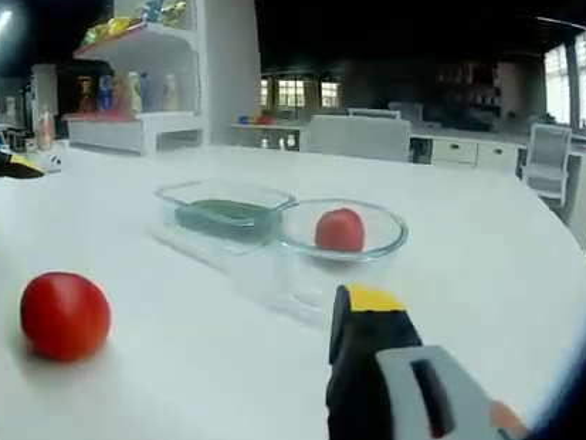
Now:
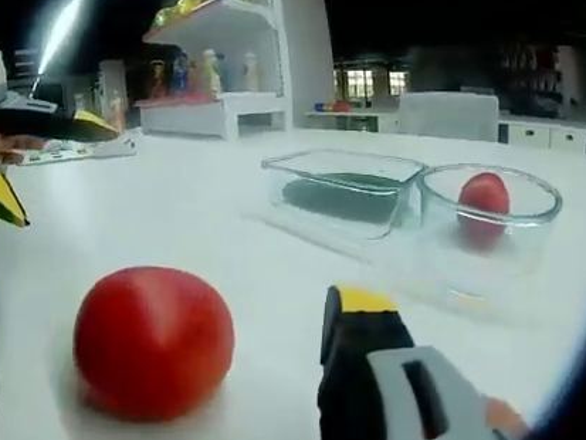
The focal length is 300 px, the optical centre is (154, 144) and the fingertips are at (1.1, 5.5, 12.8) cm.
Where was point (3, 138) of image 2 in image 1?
out of view
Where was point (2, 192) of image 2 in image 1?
out of view
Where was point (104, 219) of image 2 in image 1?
[34, 234]
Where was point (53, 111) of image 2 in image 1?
out of view
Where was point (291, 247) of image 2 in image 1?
[169, 260]
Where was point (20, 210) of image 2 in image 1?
out of view
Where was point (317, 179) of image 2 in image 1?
[193, 209]
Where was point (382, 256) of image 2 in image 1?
[245, 269]
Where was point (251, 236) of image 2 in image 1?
[141, 250]
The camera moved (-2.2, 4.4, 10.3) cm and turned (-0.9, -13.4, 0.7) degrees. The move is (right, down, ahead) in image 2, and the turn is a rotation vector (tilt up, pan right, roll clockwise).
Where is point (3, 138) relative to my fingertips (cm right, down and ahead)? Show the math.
Match in image 1: out of view, so can't triangulate
Estimated depth ~ 31.2 cm
Right of the camera ~ -17.3 cm
Down from the camera ~ -0.7 cm
Offset = (right, down, depth) - fingertips = (-17.3, -0.7, 31.2) - (1.1, 5.5, 12.8) = (-18.4, -6.2, 18.4) cm
Would the fingertips close on that exact spot? no
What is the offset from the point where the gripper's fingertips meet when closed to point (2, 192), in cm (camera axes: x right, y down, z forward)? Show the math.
Match in image 1: out of view, so can't triangulate
Estimated depth ~ 19.5 cm
Right of the camera ~ -11.0 cm
Down from the camera ~ 3.4 cm
Offset = (right, down, depth) - fingertips = (-11.0, 3.4, 19.5) - (1.1, 5.5, 12.8) = (-12.1, -2.1, 6.7) cm
Would the fingertips close on that exact spot? no
